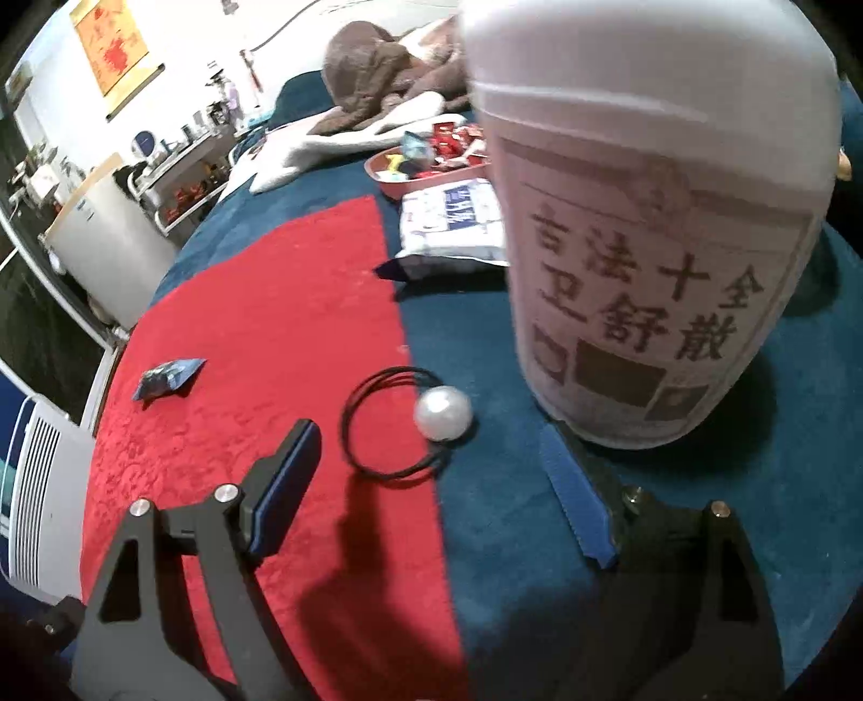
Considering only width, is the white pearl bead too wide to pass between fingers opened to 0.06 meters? No.
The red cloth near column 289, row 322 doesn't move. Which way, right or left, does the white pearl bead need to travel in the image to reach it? Left.
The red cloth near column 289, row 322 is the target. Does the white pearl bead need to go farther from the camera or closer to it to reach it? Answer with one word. Farther.
